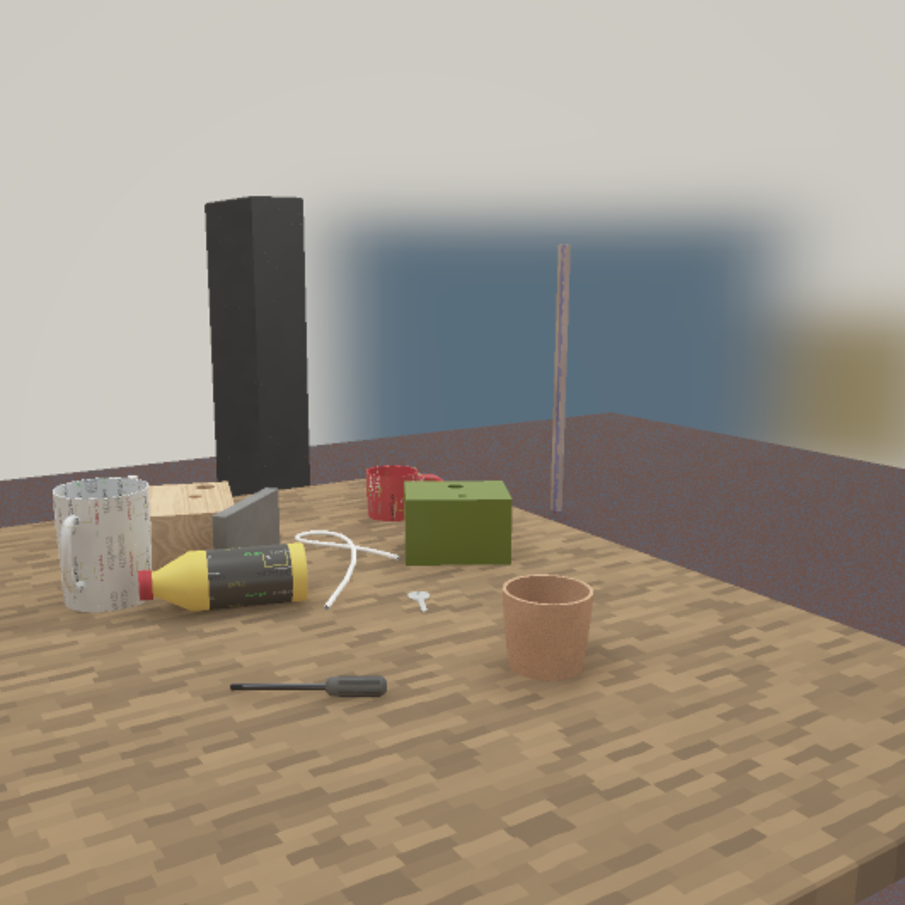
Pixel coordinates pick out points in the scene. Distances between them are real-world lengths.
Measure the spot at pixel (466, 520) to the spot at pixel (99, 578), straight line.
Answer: 404 millimeters
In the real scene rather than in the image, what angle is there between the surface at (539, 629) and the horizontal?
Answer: 85°
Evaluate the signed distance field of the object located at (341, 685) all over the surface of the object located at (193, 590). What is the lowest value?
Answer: 177 millimeters
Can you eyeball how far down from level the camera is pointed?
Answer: 11°
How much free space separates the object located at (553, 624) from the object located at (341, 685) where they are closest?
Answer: 114 millimeters
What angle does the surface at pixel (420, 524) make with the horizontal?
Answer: 90°
